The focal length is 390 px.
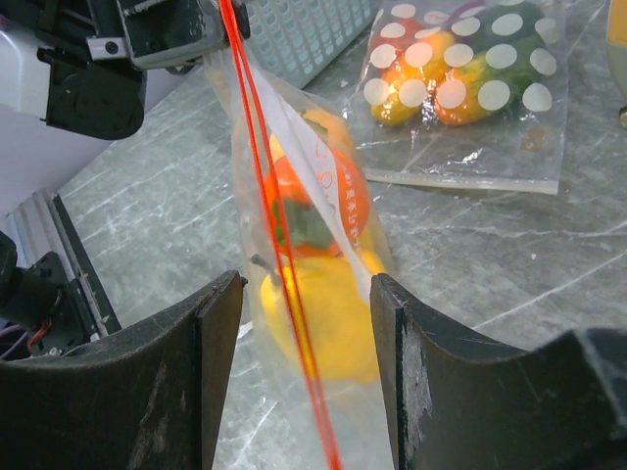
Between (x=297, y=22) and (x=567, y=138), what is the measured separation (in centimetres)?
34.6

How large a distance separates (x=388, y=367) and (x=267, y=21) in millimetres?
463

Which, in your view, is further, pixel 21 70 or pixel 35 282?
pixel 35 282

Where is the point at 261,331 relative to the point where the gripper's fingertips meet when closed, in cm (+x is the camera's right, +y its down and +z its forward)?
(-5.7, 8.4, 24.1)

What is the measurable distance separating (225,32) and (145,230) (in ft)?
1.479

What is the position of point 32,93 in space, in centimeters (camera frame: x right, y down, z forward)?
(-20.2, -9.7, 26.7)

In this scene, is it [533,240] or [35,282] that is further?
[35,282]

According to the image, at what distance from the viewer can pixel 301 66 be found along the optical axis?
0.533 m

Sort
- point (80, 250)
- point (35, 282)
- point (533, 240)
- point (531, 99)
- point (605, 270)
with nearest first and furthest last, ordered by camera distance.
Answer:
point (605, 270)
point (533, 240)
point (531, 99)
point (35, 282)
point (80, 250)

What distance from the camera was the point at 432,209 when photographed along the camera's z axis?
15.45 inches

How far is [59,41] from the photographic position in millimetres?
261

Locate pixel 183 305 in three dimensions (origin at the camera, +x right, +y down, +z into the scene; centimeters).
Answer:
(-3.7, 2.0, 10.5)

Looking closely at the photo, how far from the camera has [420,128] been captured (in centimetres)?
41.6

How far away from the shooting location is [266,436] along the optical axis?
1.094 feet

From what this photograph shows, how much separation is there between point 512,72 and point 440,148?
0.319 ft

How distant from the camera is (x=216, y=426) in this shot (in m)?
0.114

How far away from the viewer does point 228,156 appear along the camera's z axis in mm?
556

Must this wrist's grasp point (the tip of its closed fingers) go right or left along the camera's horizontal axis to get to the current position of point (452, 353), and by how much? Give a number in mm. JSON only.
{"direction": "right", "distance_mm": 26}

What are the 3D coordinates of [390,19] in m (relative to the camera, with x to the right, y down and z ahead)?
(0.084, -0.256, 0.460)

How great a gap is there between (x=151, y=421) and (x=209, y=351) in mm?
36

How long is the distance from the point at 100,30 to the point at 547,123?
36.5 centimetres

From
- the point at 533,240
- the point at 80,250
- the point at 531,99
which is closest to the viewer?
the point at 533,240

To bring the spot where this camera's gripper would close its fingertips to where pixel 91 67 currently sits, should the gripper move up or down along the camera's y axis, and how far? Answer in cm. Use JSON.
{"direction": "up", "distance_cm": 13.4}

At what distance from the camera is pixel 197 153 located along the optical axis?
1.925 ft

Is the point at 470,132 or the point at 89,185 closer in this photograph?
the point at 470,132

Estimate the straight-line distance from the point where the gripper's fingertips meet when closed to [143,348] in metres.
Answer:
0.082

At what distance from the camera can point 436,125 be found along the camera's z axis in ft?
1.344
